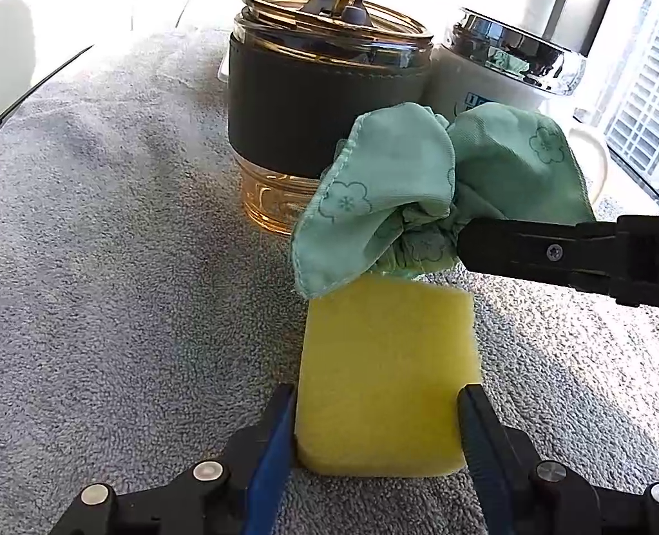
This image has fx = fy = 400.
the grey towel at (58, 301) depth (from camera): 15 cm.
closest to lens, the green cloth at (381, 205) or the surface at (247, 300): The green cloth at (381, 205).
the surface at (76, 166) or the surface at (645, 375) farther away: The surface at (76, 166).
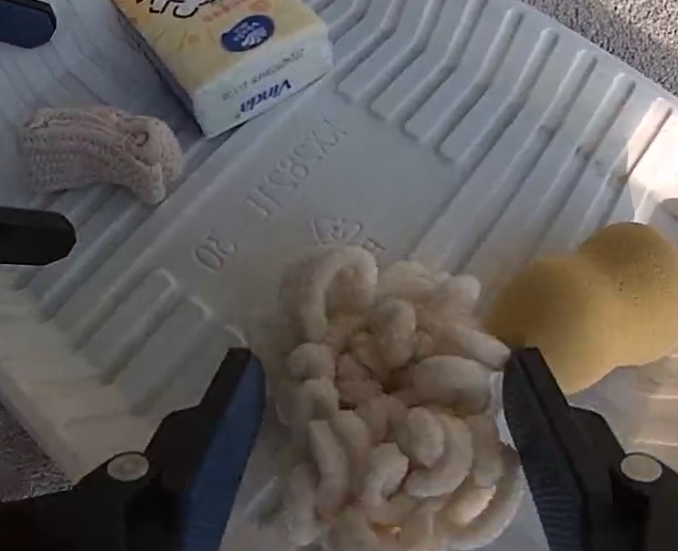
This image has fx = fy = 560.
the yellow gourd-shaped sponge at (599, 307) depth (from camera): 12 cm.
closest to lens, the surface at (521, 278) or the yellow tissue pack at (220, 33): The surface at (521, 278).
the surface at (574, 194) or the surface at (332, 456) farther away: The surface at (574, 194).
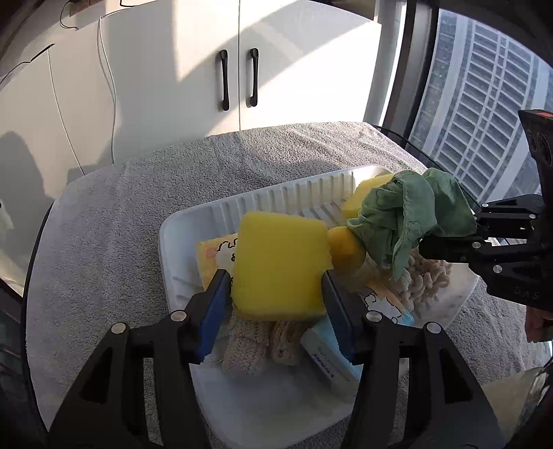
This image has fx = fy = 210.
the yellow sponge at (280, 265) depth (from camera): 12 cm.
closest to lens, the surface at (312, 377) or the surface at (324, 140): The surface at (312, 377).
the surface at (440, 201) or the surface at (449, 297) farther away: The surface at (449, 297).
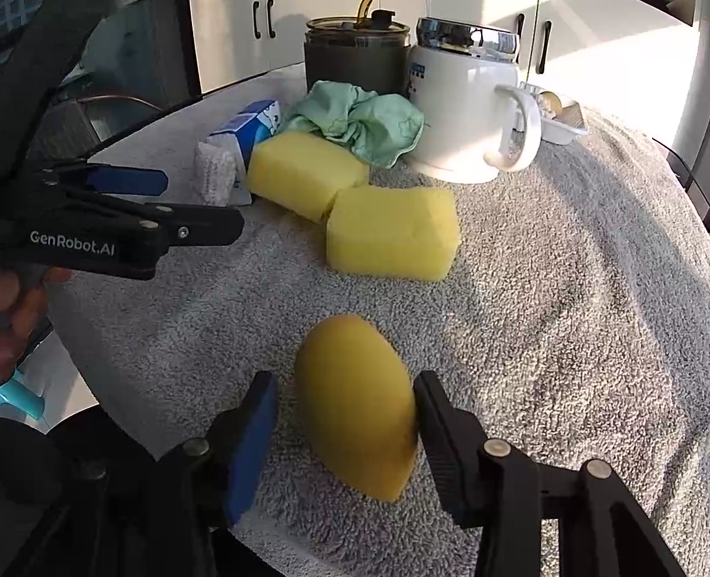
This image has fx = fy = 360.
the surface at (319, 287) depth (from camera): 18 cm.
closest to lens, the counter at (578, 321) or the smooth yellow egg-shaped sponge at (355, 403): The smooth yellow egg-shaped sponge.
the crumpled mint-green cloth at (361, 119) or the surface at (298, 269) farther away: The crumpled mint-green cloth at (361, 119).
